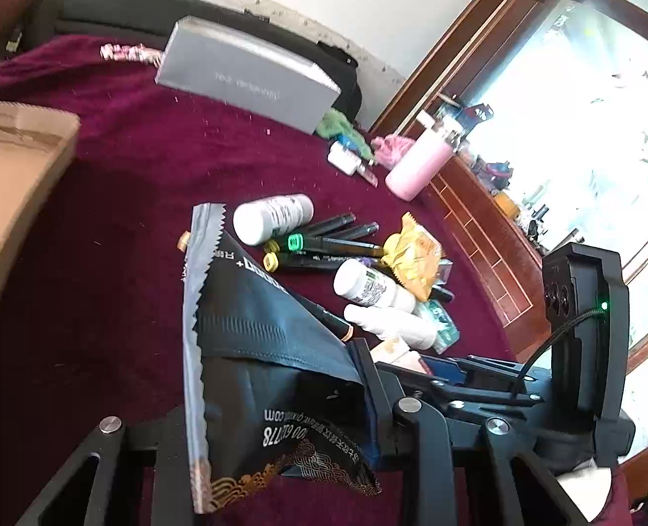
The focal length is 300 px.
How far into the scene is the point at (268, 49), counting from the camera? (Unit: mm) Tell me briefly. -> Its depth is about 493 millimetres.
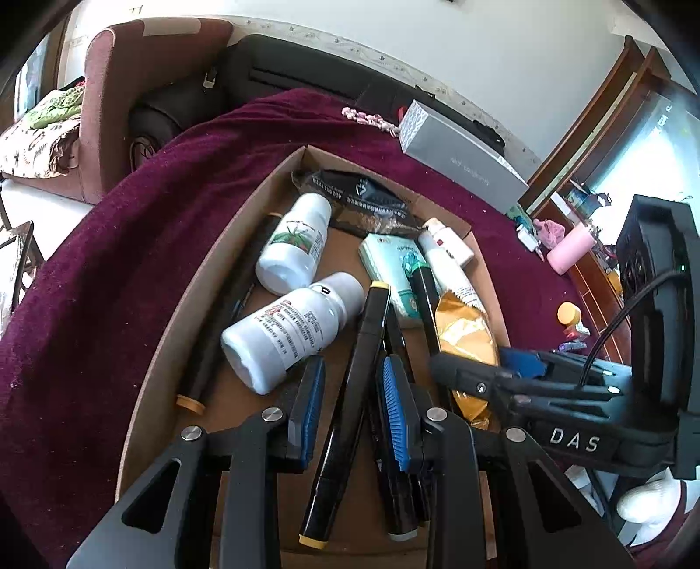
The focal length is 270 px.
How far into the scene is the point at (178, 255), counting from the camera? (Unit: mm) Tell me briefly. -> Its depth is about 143 millimetres.
